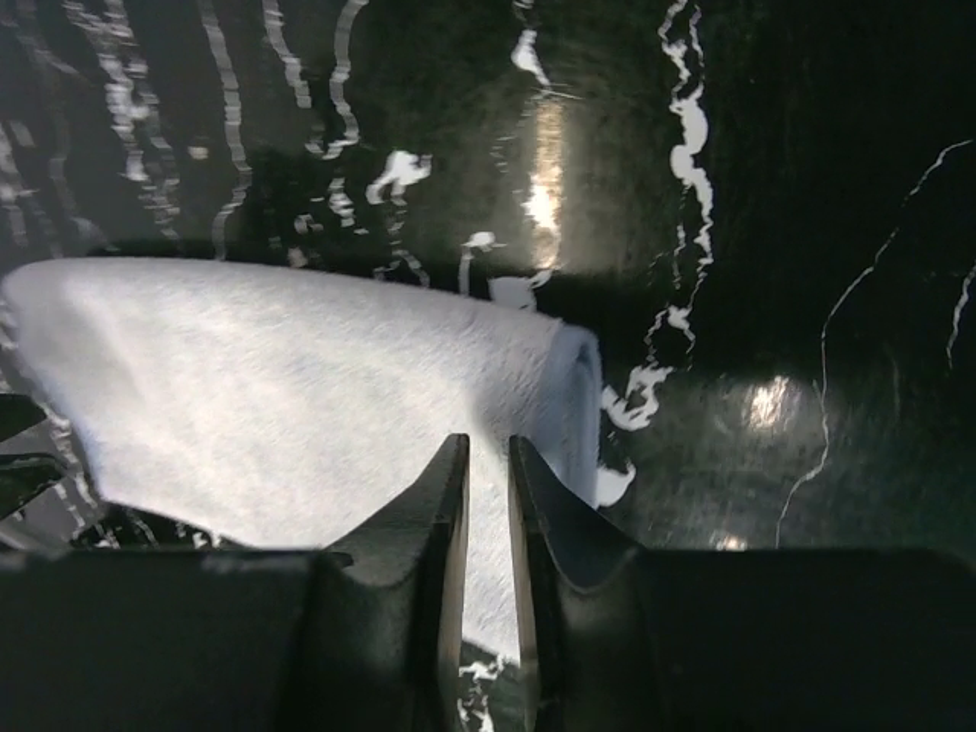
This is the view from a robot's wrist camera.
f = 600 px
* **the towel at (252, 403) L-R distance from jaws:** Left 88 mm.
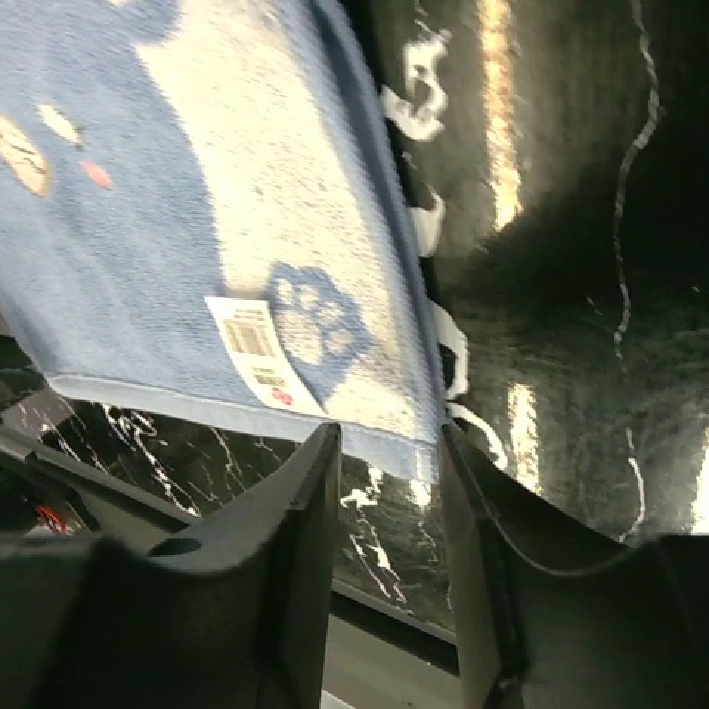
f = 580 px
* **the light blue towel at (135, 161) L-R distance from jaws:** Left 82 mm.
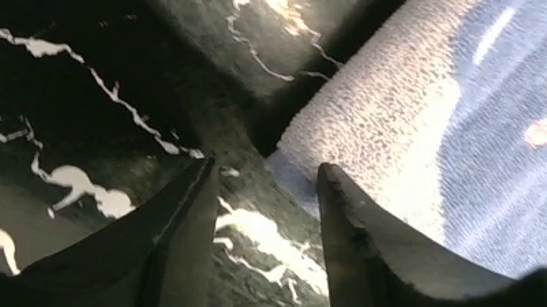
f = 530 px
* **the towel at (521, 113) L-R distance from jaws:** Right 90 mm.
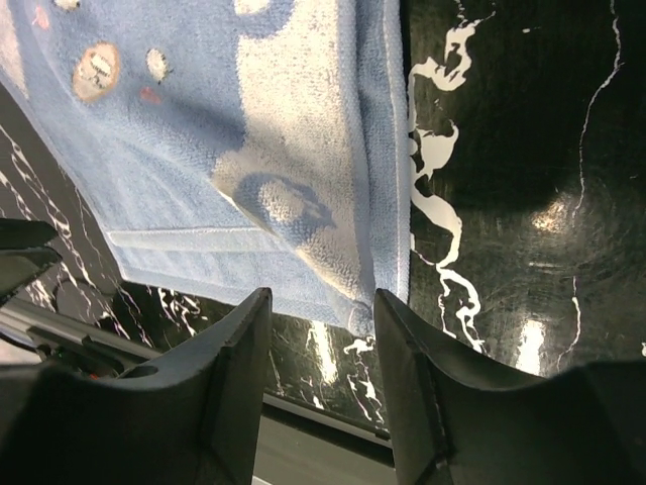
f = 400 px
* **the light blue cloth towel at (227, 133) L-R distance from jaws:** Left 44 mm.
